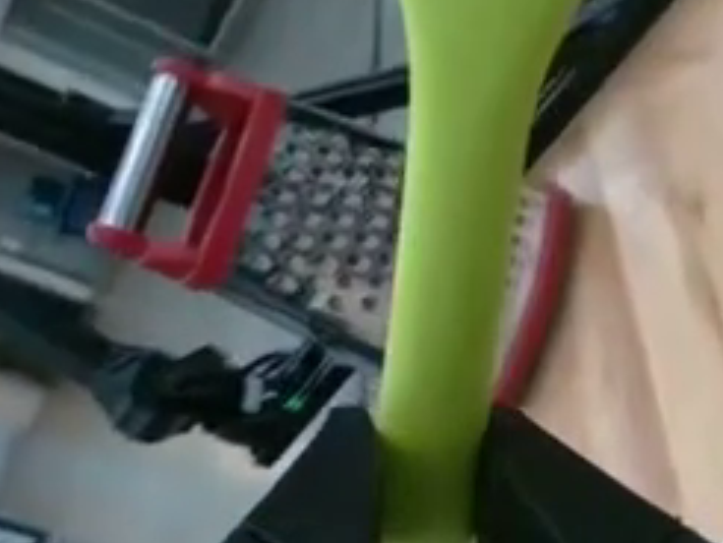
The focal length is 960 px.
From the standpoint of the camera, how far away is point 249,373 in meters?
0.898

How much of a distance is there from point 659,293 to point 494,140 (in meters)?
0.421

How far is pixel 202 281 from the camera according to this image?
50.9cm

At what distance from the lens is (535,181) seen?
0.644 metres

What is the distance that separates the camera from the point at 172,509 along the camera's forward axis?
4276 millimetres

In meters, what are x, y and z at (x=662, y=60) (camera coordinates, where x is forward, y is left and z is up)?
(0.563, -0.174, 0.122)

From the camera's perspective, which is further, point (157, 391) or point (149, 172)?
point (157, 391)

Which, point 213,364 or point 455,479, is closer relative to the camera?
point 455,479

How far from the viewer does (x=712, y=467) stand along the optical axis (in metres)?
0.402

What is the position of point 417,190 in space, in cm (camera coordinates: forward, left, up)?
(8.7, -0.5, 0.7)

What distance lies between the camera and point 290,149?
51.7cm

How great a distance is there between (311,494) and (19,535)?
16.755 ft

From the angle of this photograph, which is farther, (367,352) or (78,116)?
(78,116)

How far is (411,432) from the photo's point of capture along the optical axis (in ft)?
0.312

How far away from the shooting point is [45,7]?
5.094 metres

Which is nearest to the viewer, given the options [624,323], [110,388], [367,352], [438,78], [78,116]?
[438,78]

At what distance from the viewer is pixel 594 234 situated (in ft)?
1.824

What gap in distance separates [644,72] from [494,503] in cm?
52.8

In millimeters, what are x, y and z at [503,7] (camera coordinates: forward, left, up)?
(77, -11, 21)

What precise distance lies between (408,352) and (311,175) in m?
0.431

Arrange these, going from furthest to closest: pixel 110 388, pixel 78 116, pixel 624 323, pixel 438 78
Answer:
pixel 110 388, pixel 78 116, pixel 624 323, pixel 438 78

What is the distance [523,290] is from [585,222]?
0.207ft
